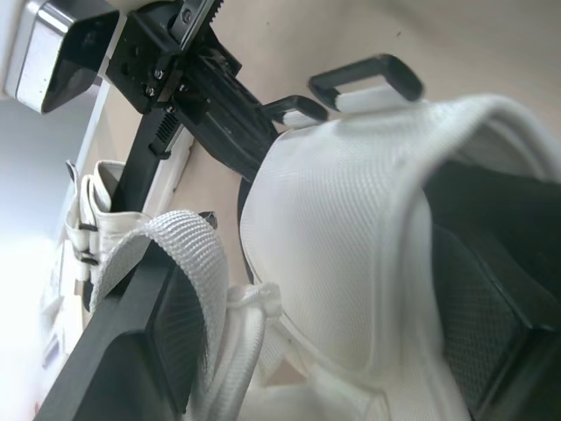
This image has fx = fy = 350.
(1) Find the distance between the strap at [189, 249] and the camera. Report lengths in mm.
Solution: 67 millimeters
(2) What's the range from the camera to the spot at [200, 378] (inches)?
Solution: 2.6 inches
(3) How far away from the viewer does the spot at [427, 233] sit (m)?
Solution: 0.071 meters
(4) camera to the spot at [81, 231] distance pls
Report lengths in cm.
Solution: 34.6 centimeters
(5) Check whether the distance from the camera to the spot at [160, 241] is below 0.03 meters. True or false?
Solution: false
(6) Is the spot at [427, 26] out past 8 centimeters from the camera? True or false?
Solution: true
